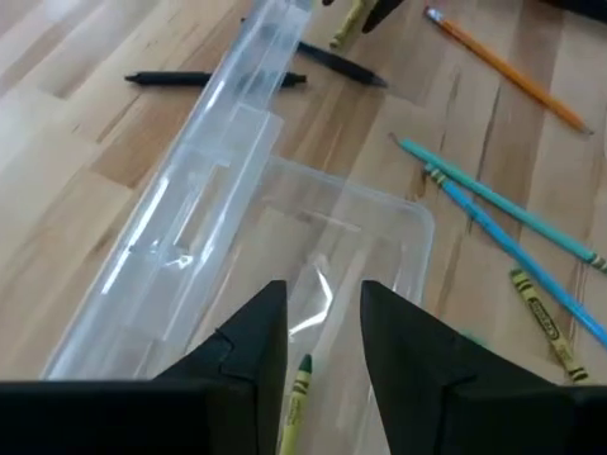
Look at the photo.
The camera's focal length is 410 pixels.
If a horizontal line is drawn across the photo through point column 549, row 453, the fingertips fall above it.
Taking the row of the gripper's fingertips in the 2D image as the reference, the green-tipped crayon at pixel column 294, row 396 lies below it.
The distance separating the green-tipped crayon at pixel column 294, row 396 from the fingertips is 15.0 centimeters.
